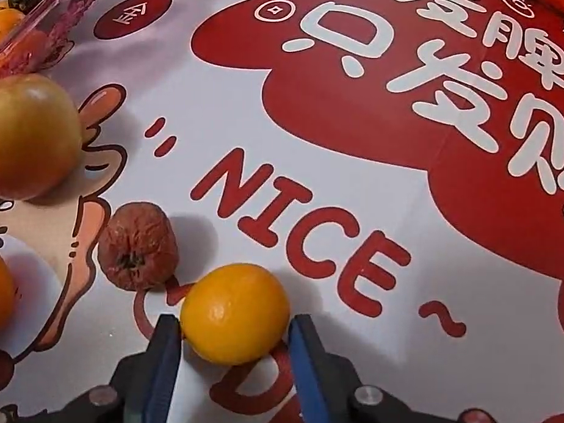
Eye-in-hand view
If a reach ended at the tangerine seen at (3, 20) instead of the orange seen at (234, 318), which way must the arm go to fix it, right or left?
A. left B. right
B.
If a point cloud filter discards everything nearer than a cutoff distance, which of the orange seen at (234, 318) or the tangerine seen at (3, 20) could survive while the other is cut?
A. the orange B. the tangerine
B.
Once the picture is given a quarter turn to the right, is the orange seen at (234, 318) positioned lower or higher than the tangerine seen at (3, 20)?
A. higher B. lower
B.
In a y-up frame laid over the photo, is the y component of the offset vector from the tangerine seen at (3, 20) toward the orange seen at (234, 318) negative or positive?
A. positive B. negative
B.
